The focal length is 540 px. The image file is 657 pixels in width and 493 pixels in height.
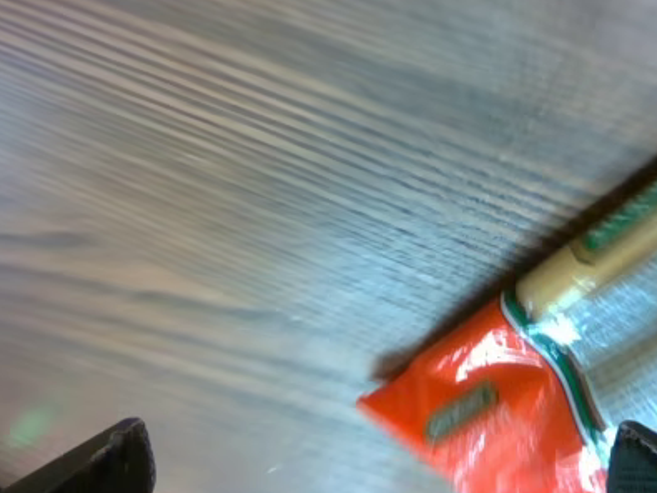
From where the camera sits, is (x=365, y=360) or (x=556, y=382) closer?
(x=556, y=382)

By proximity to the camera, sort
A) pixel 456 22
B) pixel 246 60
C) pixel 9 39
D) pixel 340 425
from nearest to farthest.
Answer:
1. pixel 456 22
2. pixel 246 60
3. pixel 9 39
4. pixel 340 425

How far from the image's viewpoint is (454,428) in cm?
16.4

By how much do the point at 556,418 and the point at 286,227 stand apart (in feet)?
0.324

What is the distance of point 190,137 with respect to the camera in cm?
16.3

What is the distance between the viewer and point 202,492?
0.254m

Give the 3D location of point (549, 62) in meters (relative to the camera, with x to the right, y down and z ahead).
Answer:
(0.050, -0.042, 0.118)

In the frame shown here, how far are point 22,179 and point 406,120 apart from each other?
0.140m

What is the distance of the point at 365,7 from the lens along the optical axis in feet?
0.419

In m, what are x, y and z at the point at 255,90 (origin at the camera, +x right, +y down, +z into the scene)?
(-0.019, -0.042, 0.148)

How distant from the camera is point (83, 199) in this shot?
0.191 metres

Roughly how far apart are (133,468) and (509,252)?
0.336 feet

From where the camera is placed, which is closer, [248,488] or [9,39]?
[9,39]

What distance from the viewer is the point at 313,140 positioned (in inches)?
5.86

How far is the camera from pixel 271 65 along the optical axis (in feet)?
0.469

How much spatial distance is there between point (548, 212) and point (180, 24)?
0.108m

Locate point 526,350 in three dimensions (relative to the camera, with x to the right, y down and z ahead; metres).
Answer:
(0.057, 0.030, 0.149)

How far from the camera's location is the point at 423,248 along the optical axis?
15.2cm

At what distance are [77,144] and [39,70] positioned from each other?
2.3cm

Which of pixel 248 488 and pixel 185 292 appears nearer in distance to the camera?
pixel 185 292

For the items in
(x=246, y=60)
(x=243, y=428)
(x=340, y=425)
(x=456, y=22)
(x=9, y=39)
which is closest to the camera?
(x=456, y=22)

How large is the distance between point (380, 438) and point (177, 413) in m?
0.090

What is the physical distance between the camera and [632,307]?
0.137m
